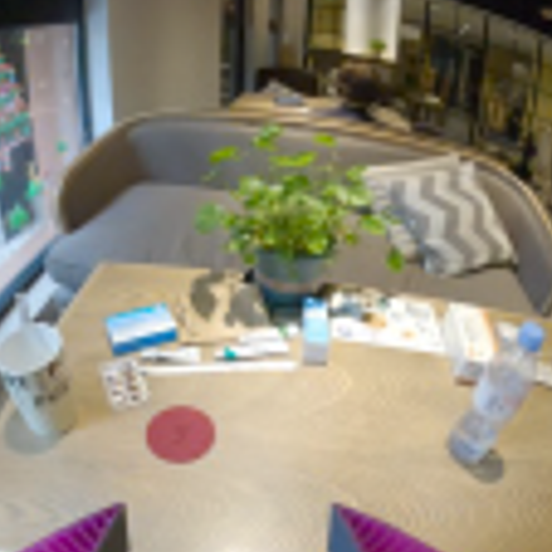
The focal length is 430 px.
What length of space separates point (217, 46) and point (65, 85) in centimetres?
206.7

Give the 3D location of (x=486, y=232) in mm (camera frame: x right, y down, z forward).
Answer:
(757, -185, 1404)

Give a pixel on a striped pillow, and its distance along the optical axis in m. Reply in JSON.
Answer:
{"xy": [442, 207], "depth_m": 1.414}

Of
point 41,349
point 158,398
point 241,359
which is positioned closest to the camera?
point 41,349

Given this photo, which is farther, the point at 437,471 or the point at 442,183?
the point at 442,183

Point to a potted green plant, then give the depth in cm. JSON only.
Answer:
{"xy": [300, 217], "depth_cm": 64.9}

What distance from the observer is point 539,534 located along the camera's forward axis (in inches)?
15.95

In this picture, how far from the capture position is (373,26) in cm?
436.4

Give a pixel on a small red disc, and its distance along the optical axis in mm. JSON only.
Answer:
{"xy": [178, 432], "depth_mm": 509}

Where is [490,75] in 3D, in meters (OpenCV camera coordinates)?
(3.076, -2.971, 4.954)

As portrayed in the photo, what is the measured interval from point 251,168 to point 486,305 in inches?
38.98

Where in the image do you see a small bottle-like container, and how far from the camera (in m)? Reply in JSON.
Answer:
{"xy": [315, 324], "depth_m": 0.662}

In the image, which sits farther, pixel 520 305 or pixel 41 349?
pixel 520 305

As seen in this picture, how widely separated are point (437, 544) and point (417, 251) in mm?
1153

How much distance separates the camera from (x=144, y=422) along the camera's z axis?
515 millimetres

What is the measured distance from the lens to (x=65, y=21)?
136.7cm

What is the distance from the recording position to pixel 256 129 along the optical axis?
1.584m

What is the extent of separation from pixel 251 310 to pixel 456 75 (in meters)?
5.909

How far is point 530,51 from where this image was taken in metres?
4.560

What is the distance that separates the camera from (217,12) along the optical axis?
120.00 inches

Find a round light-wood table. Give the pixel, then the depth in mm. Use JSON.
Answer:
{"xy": [280, 490], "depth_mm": 453}

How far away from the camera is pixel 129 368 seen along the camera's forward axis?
0.595 meters
